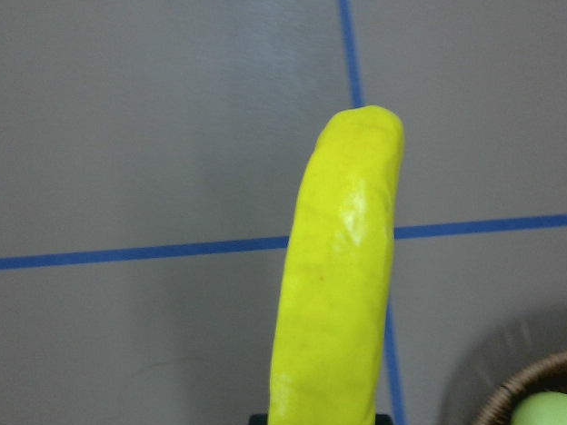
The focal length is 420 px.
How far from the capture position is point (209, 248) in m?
0.37

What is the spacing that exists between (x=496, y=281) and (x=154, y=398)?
309mm

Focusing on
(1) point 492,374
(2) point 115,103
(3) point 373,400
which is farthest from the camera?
(2) point 115,103

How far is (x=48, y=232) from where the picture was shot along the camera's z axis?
0.38 meters

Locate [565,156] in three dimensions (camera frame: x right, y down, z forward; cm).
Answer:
(24.1, -4.8, 35.7)

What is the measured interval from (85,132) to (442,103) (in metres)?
0.32

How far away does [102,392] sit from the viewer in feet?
1.20

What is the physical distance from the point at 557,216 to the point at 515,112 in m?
0.10

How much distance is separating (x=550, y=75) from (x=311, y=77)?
0.21 meters

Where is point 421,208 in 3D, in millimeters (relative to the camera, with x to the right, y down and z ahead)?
(118, -4, 361)

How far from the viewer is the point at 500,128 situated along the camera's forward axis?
0.36 m

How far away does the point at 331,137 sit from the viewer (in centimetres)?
15.0

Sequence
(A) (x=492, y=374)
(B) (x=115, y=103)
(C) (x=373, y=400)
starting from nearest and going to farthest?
(C) (x=373, y=400), (A) (x=492, y=374), (B) (x=115, y=103)

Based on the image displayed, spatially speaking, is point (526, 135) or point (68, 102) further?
point (68, 102)

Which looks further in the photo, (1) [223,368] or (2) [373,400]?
(1) [223,368]

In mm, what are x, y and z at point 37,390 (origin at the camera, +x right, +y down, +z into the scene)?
(-217, 157, 369)

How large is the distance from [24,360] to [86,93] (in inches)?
9.74

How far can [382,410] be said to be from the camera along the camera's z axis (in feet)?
1.15

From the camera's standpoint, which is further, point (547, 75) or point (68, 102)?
point (68, 102)

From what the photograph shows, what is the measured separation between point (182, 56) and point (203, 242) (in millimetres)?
172

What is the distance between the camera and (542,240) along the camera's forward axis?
35.3 centimetres

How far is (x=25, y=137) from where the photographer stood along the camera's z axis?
0.39 m

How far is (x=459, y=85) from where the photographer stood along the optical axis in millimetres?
367
